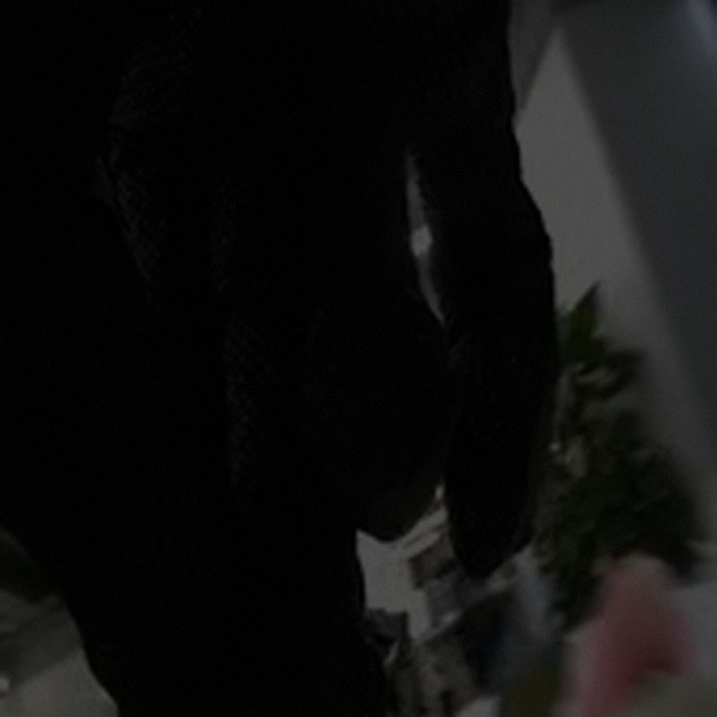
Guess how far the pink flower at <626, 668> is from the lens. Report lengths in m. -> 0.179
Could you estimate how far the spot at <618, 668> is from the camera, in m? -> 0.179
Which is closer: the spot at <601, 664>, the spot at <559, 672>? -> spot at <601, 664>
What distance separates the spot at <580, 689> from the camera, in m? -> 0.185
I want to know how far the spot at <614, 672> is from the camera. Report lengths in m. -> 0.179
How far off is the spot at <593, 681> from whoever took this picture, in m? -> 0.181
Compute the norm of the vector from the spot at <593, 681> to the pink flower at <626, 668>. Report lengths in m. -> 0.012
